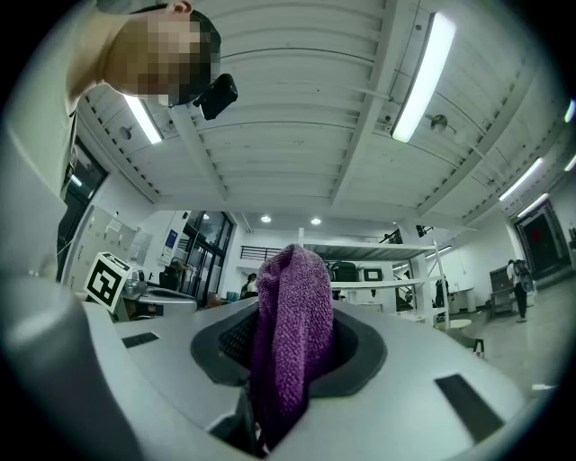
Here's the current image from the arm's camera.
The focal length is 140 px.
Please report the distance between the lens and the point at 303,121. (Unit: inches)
46.5 in
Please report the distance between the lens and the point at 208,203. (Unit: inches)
89.8 in
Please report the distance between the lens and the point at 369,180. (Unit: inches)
71.0 in
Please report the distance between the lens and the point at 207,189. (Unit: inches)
87.4 in
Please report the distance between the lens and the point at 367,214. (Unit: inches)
85.5 in
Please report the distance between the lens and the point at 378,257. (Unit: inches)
69.0 in
